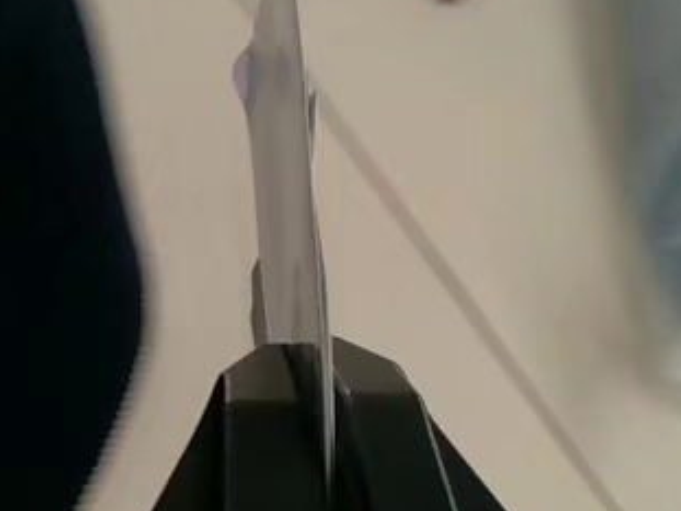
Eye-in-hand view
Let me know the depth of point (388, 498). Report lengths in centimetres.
6.6 cm
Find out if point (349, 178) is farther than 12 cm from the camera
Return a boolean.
True
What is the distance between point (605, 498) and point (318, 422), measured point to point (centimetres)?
23.5 cm
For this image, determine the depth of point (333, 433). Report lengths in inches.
2.9 in
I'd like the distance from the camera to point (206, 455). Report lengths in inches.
2.8 in
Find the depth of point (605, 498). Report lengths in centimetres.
28.3 cm
